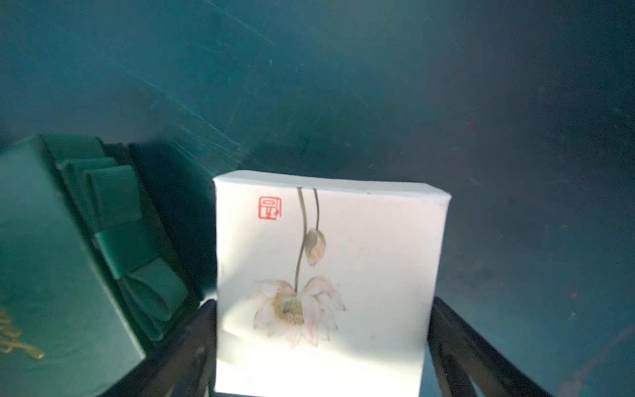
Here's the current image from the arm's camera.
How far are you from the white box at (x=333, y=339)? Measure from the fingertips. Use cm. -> About 1.3 cm.
